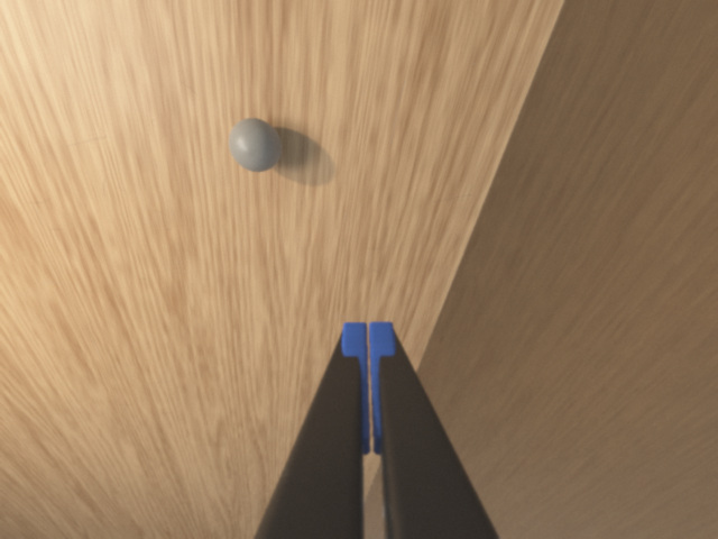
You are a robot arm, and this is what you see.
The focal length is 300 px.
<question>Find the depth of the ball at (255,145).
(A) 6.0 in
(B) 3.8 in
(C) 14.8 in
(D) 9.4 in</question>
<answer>D</answer>
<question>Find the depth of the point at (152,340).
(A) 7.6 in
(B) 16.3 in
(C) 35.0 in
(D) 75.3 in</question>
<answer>B</answer>
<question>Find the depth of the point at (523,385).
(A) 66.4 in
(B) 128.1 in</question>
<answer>A</answer>
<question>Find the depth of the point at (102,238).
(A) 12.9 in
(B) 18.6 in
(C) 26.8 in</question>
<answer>A</answer>
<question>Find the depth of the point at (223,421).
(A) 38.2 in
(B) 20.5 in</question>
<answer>B</answer>
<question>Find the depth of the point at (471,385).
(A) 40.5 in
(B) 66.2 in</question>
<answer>B</answer>
